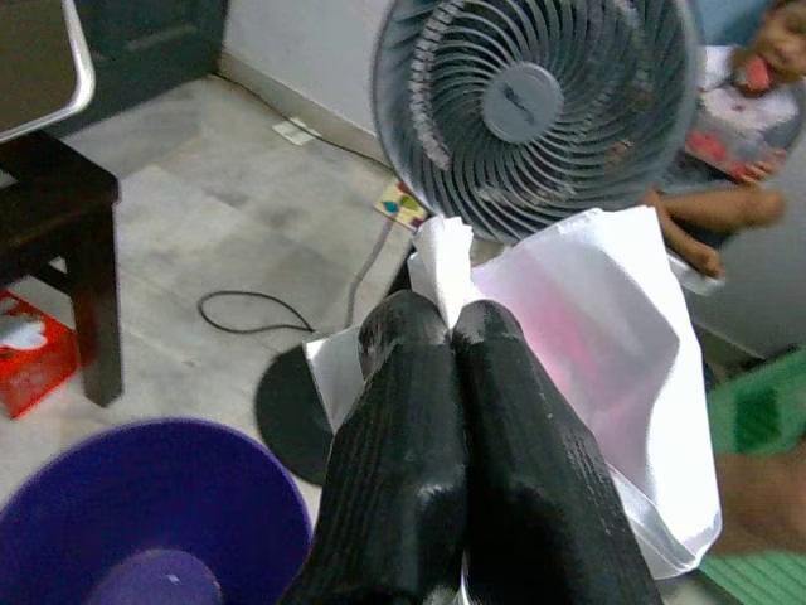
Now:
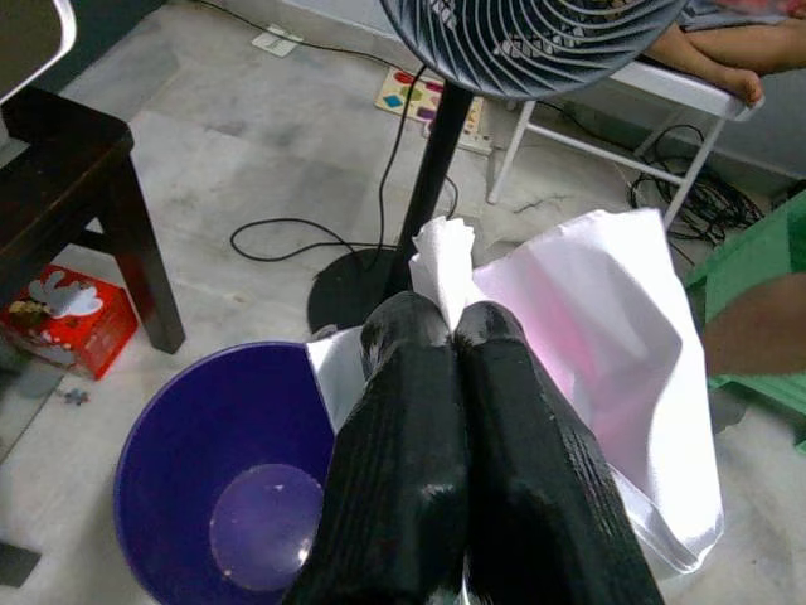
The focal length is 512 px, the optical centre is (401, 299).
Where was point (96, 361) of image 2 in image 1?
[18, 398]
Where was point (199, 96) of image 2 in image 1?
[209, 163]
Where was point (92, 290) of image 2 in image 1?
[39, 325]
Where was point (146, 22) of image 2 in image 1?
[180, 89]
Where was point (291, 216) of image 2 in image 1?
[265, 292]
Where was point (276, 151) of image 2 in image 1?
[268, 229]
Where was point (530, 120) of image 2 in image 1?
hidden
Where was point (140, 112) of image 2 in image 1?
[148, 166]
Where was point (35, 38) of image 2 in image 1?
[50, 91]
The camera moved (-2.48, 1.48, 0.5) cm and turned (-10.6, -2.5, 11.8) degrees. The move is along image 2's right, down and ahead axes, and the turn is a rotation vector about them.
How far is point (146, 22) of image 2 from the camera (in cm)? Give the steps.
Match in image 1: (180, 89)
Lens distortion: small
Without the rotation = (180, 89) rotated by (10.6, 2.5, -11.8) degrees = (137, 28)
Shift in x = 137 - 146 = -9 px, too small to triangulate
Depth by eye ≈ 126.1 cm
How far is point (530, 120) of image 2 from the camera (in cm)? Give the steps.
Match in image 1: hidden, so can't triangulate
Depth by eye ≈ 138.0 cm
